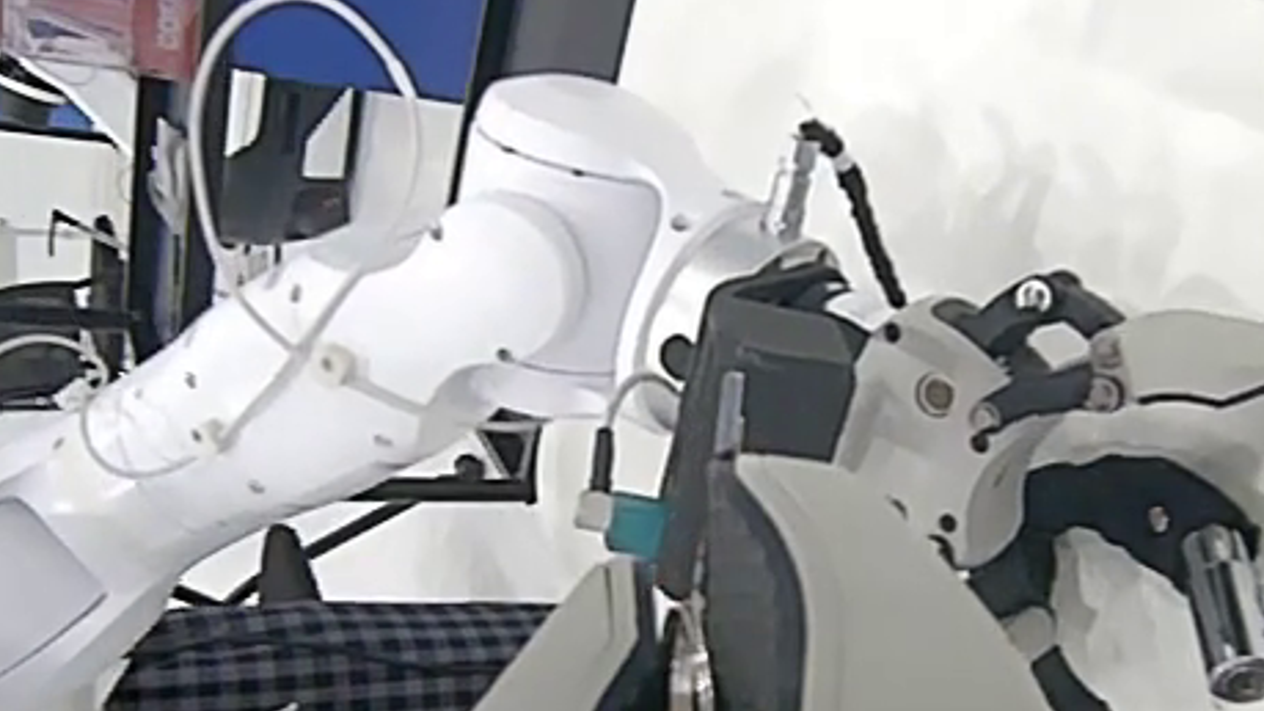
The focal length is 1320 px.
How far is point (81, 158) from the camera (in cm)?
406.2
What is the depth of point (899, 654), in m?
0.101
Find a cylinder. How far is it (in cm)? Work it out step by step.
Position in the image: (1232, 615)
Opposite edges: (1207, 524), (1253, 703)
Apparent span = sqrt((1253 - 1207)^2 + (703 - 524)^2) = 185 px
True span: about 5.1 cm
Depth = focal length * true span / apparent span = 1320 * 5.1 / 185 = 36.4 cm
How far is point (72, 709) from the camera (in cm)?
76.4
